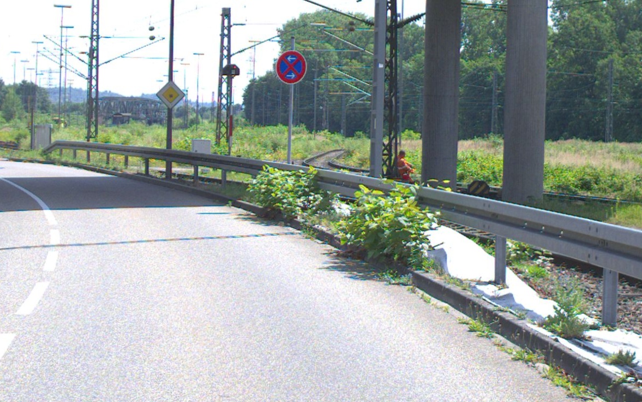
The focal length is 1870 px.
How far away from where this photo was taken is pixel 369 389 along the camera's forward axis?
10.8m

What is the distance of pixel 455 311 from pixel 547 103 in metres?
30.9

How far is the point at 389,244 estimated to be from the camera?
20168mm

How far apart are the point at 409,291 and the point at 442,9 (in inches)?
1428

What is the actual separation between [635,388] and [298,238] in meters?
14.3

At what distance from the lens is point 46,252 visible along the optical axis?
2179cm

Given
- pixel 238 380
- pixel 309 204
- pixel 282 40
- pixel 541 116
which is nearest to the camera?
pixel 238 380

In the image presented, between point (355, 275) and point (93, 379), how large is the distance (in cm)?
783

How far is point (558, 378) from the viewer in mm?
11252

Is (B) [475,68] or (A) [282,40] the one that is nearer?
(A) [282,40]

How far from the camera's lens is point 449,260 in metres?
18.1

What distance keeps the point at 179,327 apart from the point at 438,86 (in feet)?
128

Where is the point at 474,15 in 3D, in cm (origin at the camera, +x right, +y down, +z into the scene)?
(433, -520, 5259)

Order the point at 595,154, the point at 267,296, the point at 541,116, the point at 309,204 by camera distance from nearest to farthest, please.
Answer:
1. the point at 267,296
2. the point at 309,204
3. the point at 541,116
4. the point at 595,154

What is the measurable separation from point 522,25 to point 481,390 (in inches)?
1407

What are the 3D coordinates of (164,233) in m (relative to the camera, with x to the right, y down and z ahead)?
(-2.12, 0.44, 25.30)

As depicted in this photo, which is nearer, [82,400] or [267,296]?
[82,400]

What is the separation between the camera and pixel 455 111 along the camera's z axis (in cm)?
5248

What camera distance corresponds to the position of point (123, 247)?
22.9 metres

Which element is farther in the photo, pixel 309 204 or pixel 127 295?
pixel 309 204

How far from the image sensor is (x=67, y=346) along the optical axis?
12722 millimetres

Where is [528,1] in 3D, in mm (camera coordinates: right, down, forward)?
(5089, -4847, 45816)

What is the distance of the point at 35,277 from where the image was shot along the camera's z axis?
730 inches
